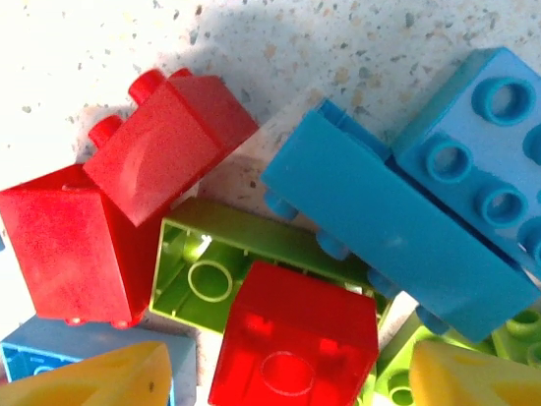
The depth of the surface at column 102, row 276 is 4.0 inches.
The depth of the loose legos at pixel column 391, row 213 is 3.1 inches.
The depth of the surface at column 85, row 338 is 5.3 inches.
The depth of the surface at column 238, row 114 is 4.1 inches.
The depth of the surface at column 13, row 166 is 5.3 inches.
